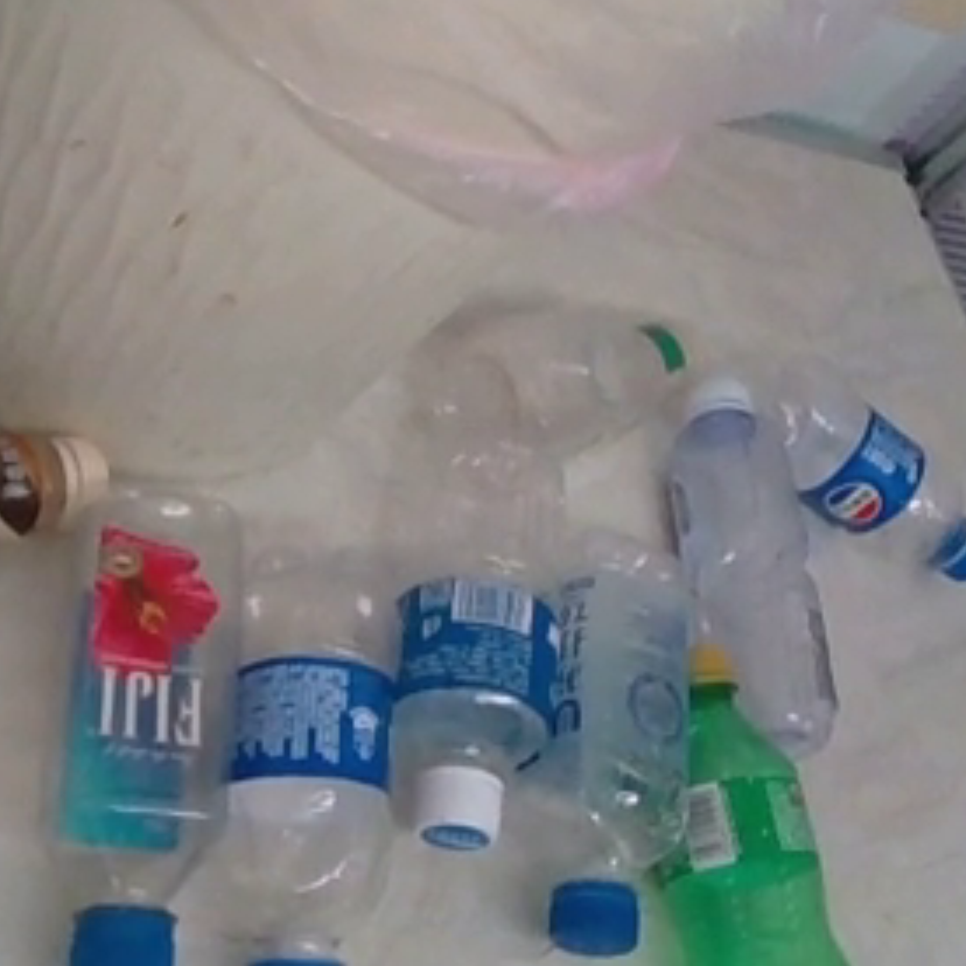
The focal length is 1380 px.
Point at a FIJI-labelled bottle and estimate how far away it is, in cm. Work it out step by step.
Location: (152, 684)
Edges: (67, 741), (224, 757)
Apparent size = √((224 - 67)² + (757 - 741)²) = 158 px
Actual size ≈ 4.7 cm
Depth = focal length · actual size / apparent size = 1380 · 4.7 / 158 = 41.1 cm
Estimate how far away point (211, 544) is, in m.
0.465
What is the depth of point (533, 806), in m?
0.515
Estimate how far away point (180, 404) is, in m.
0.475
